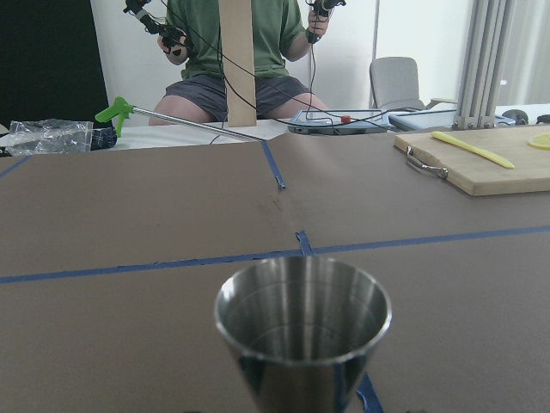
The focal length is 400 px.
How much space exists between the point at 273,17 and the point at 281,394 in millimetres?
1668

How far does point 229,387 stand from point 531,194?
421mm

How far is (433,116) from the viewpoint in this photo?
1221 millimetres

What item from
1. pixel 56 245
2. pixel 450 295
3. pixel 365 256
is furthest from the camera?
pixel 56 245

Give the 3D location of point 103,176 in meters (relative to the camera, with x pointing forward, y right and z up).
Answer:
(0.574, -0.247, 0.046)

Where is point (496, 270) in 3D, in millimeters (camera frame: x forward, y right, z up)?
(326, 180, -50)

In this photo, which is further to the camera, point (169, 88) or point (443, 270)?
point (169, 88)

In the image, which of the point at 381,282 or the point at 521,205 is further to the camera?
the point at 521,205

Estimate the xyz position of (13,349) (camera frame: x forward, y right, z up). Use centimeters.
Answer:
(26.2, -17.3, -9.3)

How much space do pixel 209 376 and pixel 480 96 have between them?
699 mm

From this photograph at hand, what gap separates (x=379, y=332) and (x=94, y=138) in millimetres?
1062

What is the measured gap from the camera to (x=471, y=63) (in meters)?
0.70

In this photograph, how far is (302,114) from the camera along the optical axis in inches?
51.99

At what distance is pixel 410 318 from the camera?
27.7 cm

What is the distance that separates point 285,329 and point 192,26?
5.403 ft

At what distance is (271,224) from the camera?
415mm

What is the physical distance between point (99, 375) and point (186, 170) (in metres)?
0.38

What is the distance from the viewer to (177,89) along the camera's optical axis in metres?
1.49

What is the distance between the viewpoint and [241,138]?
3.373 ft

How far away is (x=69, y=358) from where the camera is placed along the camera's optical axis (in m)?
0.25

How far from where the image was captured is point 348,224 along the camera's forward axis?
41.1 centimetres

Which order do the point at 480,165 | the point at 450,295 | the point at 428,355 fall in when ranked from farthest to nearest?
the point at 480,165 → the point at 450,295 → the point at 428,355

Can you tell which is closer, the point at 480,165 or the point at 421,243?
the point at 421,243
